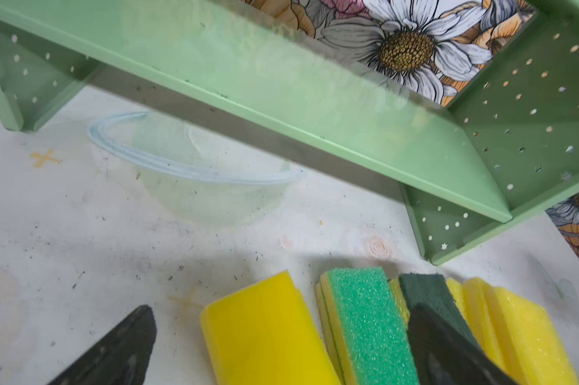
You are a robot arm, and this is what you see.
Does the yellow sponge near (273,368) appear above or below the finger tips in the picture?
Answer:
below
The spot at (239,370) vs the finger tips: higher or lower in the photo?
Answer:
lower
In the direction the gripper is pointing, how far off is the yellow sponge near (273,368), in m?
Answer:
0.043
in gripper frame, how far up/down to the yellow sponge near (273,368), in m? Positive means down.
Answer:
0.106
